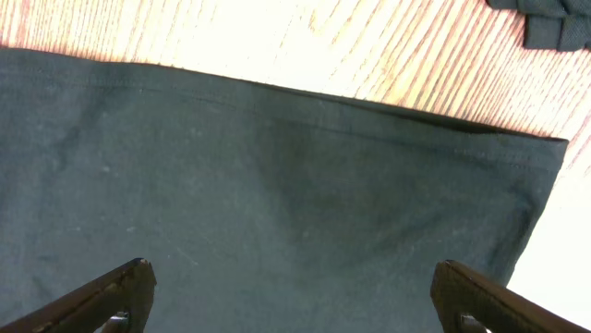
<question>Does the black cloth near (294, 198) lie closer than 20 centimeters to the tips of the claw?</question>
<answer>Yep</answer>
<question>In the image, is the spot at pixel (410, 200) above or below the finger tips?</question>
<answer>Above</answer>
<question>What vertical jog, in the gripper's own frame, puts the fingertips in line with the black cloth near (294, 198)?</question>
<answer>Down by 3.5 centimeters</answer>
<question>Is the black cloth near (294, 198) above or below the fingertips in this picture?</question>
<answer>Above</answer>
